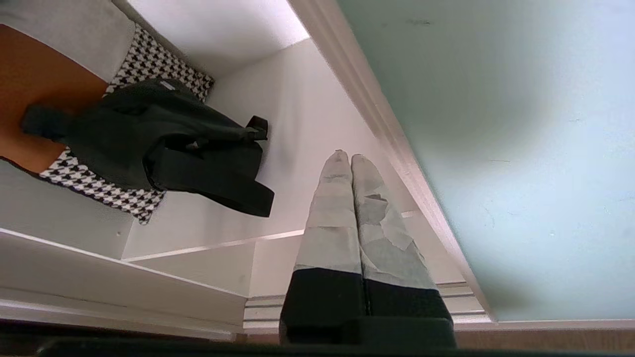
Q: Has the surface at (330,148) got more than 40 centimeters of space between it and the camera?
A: yes
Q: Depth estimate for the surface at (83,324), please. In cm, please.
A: 64.3
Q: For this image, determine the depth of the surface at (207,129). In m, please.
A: 0.492
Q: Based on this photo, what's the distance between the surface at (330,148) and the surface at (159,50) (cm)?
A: 47.9
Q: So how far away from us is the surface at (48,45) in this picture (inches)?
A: 21.7
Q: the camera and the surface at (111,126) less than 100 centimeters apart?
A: yes
